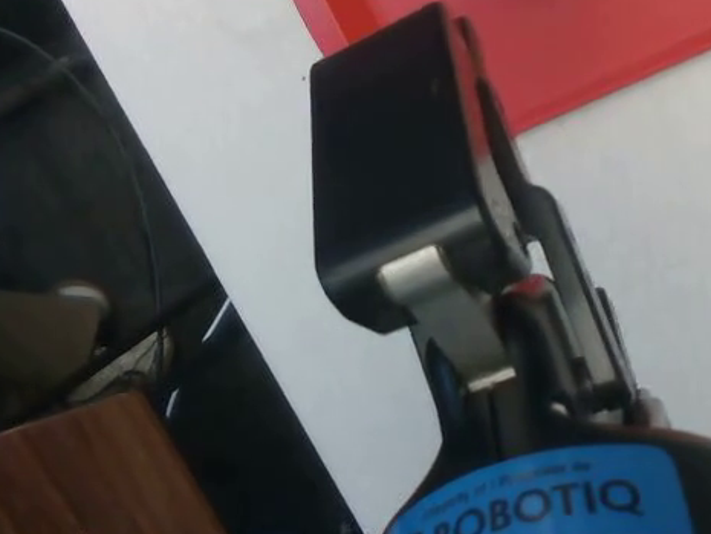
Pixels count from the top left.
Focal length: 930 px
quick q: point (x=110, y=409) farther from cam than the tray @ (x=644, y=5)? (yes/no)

yes

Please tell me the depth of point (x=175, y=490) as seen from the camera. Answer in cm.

roughly 98.1 centimeters

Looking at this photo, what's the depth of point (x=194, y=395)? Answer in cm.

roughly 200.0 centimeters

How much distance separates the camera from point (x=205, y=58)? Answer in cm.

roughly 70.7 centimeters

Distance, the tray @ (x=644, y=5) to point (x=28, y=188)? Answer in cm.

roughly 162.8 centimeters

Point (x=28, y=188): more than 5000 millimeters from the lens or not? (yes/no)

no

